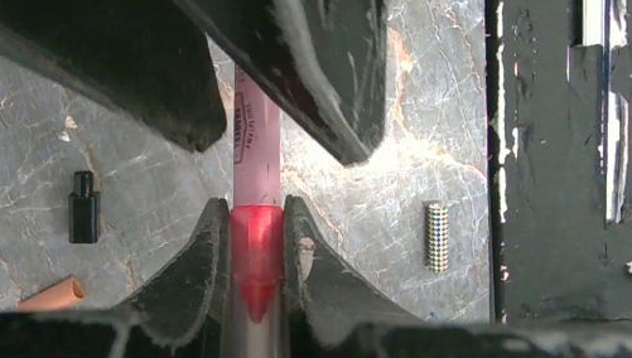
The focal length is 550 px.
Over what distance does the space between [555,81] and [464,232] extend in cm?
9.3

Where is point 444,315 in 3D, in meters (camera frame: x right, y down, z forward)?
(0.070, 0.075, 0.314)

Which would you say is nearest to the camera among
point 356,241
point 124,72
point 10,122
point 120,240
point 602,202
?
point 124,72

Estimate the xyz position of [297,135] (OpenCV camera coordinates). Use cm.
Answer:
(-1.0, -2.2, 27.2)

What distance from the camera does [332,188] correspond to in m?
0.282

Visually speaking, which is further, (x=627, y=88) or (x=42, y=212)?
(x=627, y=88)

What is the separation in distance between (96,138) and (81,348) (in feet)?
0.776

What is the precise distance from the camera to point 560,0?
28.6 centimetres

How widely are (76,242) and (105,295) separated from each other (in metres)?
0.035

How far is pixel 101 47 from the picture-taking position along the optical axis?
0.086 m

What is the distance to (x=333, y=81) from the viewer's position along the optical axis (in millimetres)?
81

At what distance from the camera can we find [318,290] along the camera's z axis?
0.086m

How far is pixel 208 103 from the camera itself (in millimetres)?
119

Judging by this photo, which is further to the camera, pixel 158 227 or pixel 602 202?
pixel 602 202

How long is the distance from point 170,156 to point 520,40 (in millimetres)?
188

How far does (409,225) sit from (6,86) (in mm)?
210

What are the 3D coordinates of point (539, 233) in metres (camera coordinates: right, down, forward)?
(0.121, 0.029, 0.313)

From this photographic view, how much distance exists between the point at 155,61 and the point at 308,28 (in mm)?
42

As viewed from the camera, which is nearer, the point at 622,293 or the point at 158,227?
the point at 158,227

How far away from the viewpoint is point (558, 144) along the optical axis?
0.304m

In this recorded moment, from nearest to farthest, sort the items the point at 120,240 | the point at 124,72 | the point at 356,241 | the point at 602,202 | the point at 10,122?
the point at 124,72 < the point at 10,122 < the point at 120,240 < the point at 356,241 < the point at 602,202

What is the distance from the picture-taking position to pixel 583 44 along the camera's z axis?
0.964 ft

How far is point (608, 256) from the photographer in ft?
1.061
